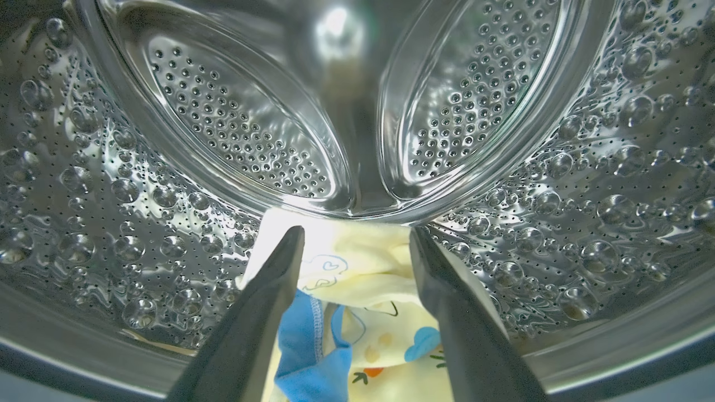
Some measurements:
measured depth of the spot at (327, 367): 129 millimeters.
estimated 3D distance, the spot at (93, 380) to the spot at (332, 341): 123 millimeters.
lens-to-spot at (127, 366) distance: 142 millimeters.
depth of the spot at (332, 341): 146 millimeters.
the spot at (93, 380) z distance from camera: 130 millimeters.
